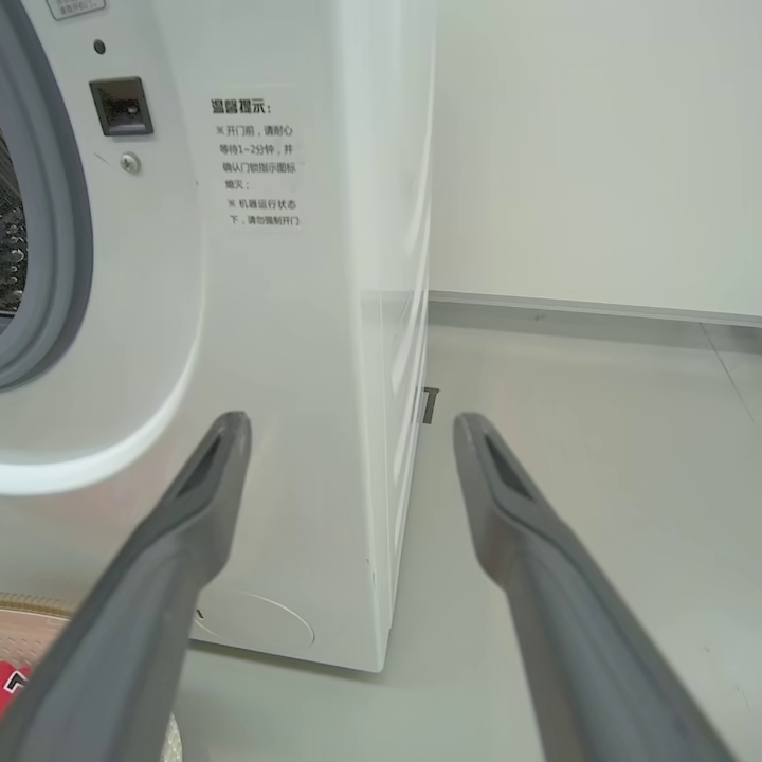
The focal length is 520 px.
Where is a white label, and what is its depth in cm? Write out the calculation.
Position in the image: (253, 149)
Opposite edges: (203, 161), (305, 159)
Size in the image = √((305 - 203)² + (161 - 159)²) = 102 px
Physical size ≈ 3.9 cm
Distance = focal length · physical size / size in the image = 520 · 3.9 / 102 = 19.9 cm
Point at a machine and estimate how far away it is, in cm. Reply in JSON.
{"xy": [41, 218], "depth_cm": 24.3}
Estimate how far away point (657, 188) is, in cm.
66.7
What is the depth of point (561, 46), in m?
0.595
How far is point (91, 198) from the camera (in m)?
0.236
